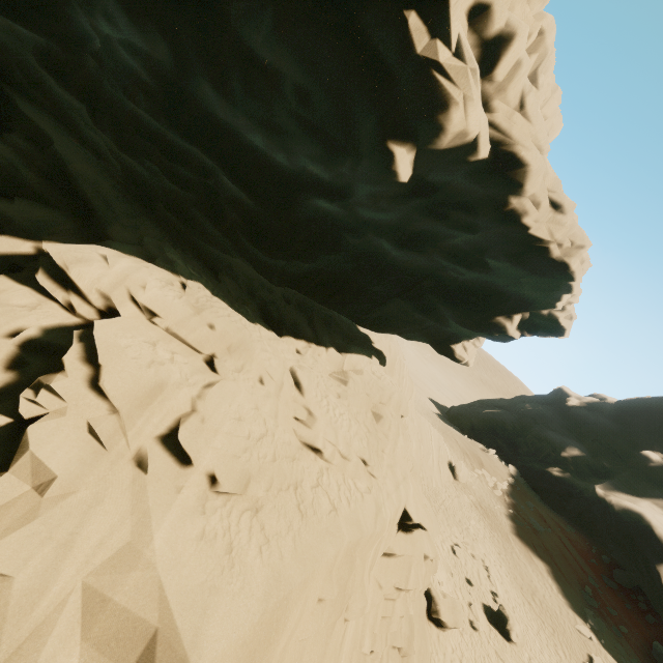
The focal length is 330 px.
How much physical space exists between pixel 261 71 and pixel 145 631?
829 cm

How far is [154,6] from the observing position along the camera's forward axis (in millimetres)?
5375

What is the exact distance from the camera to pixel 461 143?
6438 mm

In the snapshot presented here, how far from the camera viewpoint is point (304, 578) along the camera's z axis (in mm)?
5234

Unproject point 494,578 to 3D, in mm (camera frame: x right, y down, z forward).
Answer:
(9775, 14801, 19859)

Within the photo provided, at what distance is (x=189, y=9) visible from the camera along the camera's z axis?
17.5 feet

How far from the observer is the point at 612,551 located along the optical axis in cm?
2781

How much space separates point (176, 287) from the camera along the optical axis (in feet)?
29.6

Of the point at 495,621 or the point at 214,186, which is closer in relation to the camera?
the point at 214,186

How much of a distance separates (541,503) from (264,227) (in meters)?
37.1

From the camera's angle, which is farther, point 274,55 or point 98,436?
point 274,55

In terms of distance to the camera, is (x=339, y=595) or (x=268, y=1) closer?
(x=268, y=1)

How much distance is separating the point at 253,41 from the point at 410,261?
845cm

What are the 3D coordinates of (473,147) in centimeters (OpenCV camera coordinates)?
(283, -366, 660)

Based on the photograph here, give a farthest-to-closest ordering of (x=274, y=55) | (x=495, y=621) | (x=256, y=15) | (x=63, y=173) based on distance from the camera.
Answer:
(x=495, y=621)
(x=63, y=173)
(x=274, y=55)
(x=256, y=15)

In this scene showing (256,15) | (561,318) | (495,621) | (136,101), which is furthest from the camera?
(495,621)

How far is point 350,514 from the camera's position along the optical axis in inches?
295

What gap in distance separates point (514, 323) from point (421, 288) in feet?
13.6

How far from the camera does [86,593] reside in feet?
12.5

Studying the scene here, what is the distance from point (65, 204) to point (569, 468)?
1804 inches

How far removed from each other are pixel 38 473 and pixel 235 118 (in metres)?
7.69

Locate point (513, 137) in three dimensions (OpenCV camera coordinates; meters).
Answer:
(3.84, -4.11, 7.01)

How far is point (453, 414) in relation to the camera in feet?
167
